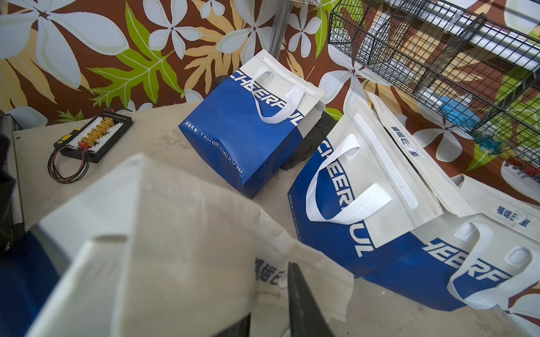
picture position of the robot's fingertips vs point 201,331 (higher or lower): higher
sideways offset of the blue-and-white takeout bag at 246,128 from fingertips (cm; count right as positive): -4.8
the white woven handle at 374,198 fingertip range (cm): 18.9
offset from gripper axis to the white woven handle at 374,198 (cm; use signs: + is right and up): 12.8, -4.7
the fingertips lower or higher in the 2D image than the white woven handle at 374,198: lower
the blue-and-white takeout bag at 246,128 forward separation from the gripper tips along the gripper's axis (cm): 30.9
